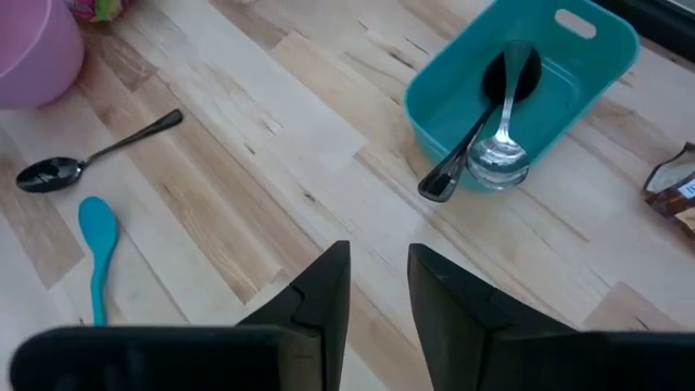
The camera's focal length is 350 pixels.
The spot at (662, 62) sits 29 centimeters from the camera.
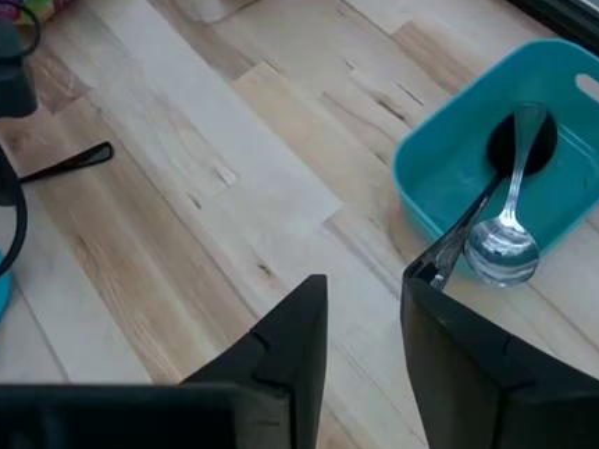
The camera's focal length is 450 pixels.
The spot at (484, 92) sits 29 centimeters from the camera.
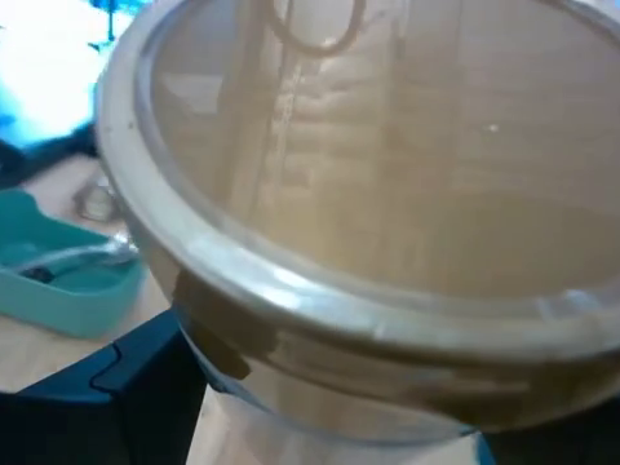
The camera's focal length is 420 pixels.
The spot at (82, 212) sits 47 centimeters from the camera.
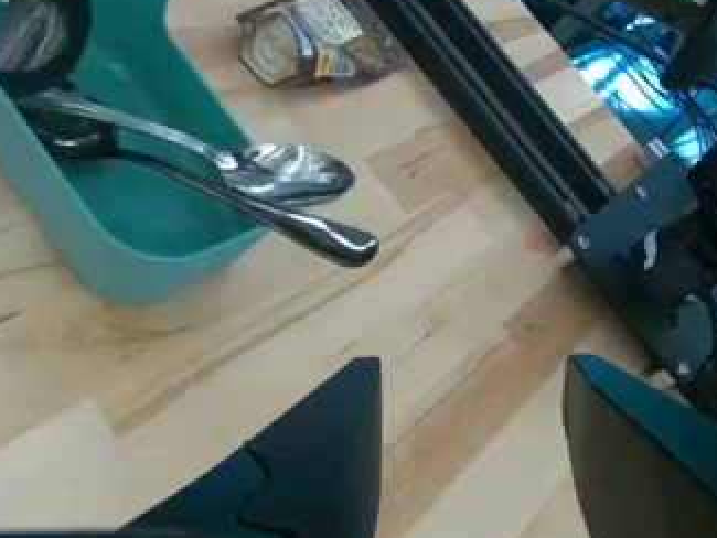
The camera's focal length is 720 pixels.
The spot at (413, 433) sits 36 centimeters from the camera.
